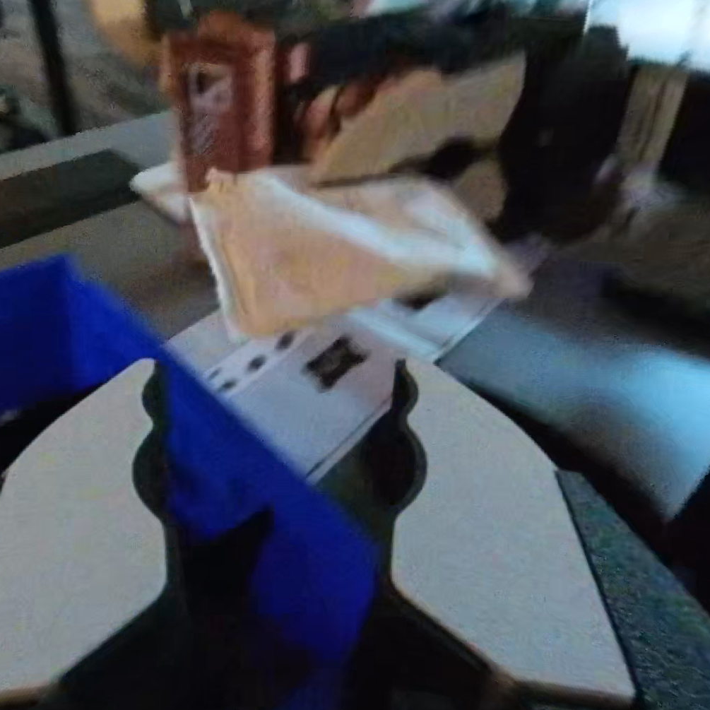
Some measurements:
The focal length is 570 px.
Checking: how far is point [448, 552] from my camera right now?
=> About 7.8 cm.
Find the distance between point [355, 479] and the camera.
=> About 36.9 cm.
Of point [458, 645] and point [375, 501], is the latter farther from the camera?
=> Yes.
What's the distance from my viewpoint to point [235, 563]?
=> About 26.2 cm.
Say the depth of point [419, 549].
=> About 7.8 cm.
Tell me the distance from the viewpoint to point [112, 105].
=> About 249.7 cm.
